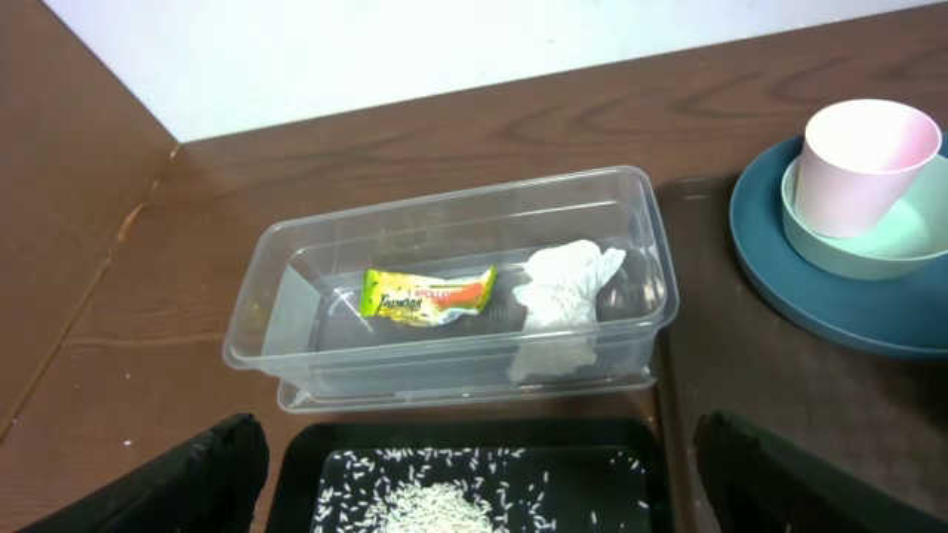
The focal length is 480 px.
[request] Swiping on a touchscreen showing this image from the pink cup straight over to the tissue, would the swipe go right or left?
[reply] left
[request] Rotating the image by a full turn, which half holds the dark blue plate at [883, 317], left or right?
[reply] right
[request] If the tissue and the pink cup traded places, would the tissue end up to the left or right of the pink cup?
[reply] right
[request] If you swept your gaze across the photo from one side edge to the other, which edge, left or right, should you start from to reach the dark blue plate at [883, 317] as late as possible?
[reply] left
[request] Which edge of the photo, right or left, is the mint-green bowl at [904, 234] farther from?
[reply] left
